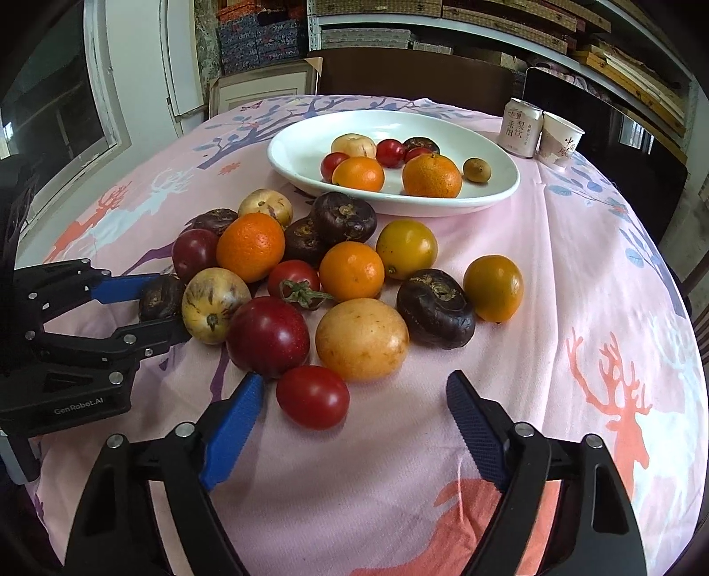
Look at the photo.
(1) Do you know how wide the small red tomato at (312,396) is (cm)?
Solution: 3.0 centimetres
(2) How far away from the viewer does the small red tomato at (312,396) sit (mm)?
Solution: 104 millimetres
